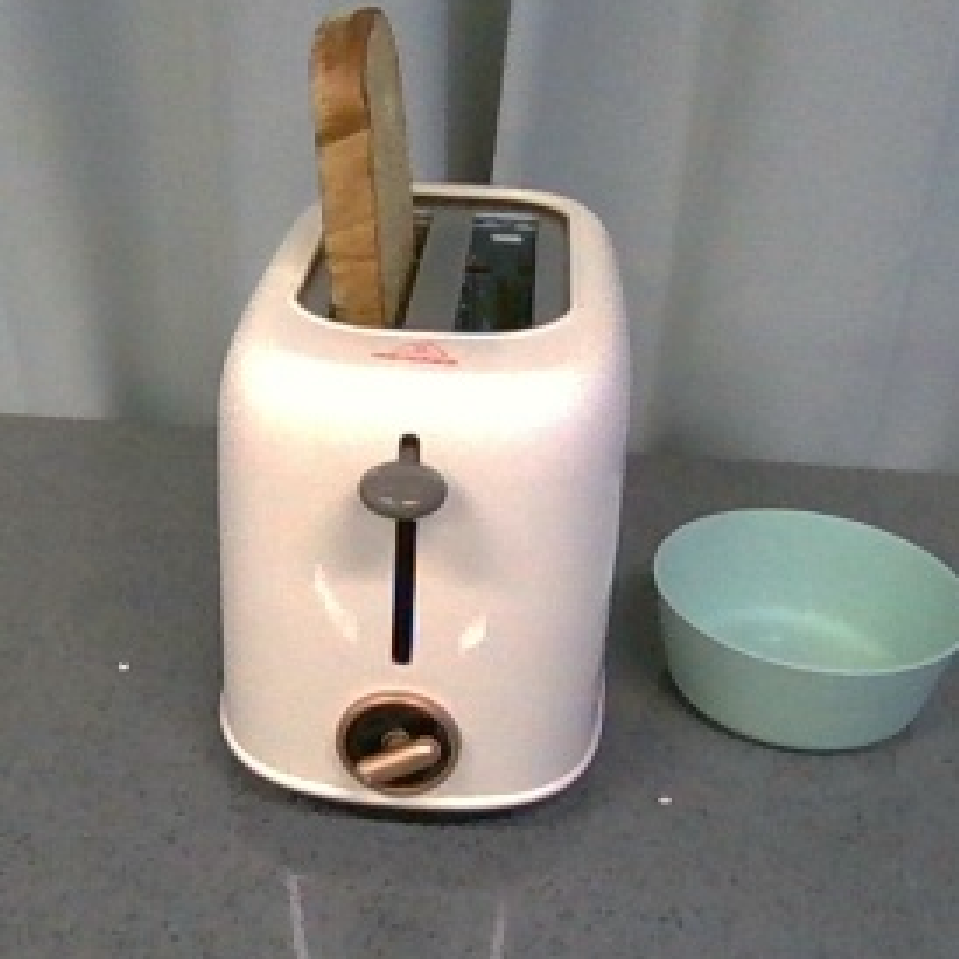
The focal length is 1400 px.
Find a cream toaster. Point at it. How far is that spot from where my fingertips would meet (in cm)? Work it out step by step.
Where the fingertips would meet: pixel (484, 923), depth ≈ 10.2 cm
Cream toaster: pixel (414, 470), depth ≈ 38.3 cm
Forward = object depth - fingertip depth = 38.3 - 10.2 = 28.1 cm
Right of the fingertips ≈ 0.5 cm
Down from the fingertips ≈ -6.5 cm
Total distance = √(forward² + right² + down²) = √(28.1² + 0.5² + (-6.5)²) = 28.8 cm
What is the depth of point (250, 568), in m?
0.43
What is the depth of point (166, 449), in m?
0.74
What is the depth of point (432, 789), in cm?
44.9
